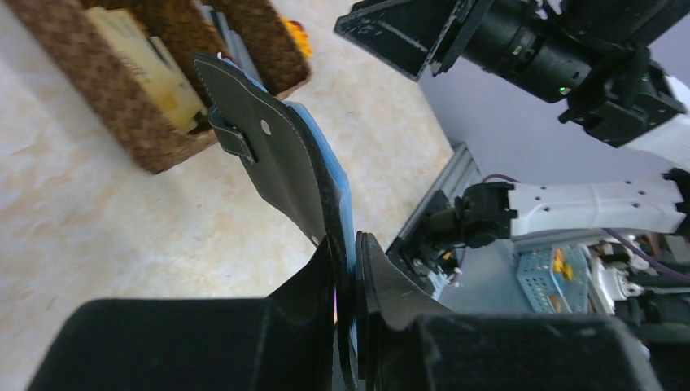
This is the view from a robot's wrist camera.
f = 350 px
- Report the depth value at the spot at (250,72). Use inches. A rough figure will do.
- 16in
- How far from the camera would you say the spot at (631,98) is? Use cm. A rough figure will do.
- 28cm
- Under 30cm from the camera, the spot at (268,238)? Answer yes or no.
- no
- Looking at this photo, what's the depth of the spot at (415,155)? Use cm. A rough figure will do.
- 66cm
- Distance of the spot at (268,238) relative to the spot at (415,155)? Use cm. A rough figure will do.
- 37cm
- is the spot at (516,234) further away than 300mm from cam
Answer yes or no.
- yes
